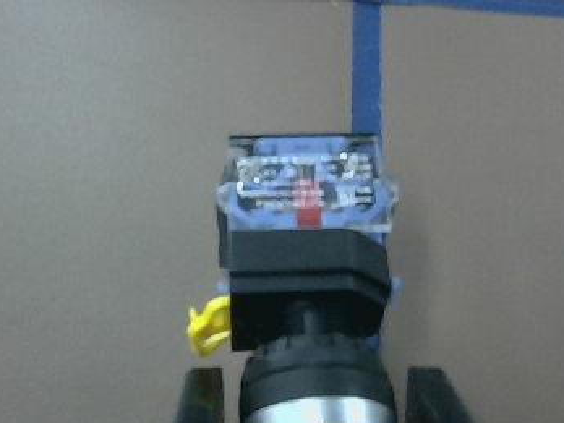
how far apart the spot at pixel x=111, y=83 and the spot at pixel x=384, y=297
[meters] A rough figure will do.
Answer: They're about 0.12 meters apart.
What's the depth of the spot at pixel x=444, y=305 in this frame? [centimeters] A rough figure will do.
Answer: About 20 centimeters from the camera.
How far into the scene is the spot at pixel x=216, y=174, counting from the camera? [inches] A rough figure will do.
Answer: It's 8 inches away.
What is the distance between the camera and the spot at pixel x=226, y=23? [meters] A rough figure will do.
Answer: The camera is 0.24 meters from the spot at pixel x=226, y=23.
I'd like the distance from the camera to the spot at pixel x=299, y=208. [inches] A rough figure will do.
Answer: Roughly 6 inches.
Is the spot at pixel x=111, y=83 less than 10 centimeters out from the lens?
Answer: No.
